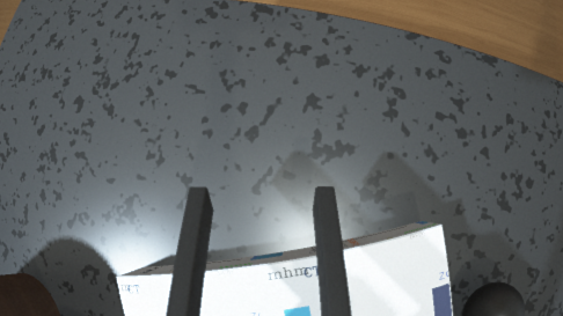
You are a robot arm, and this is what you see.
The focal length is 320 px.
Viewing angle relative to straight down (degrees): 8 deg
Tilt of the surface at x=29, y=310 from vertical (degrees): 3 deg
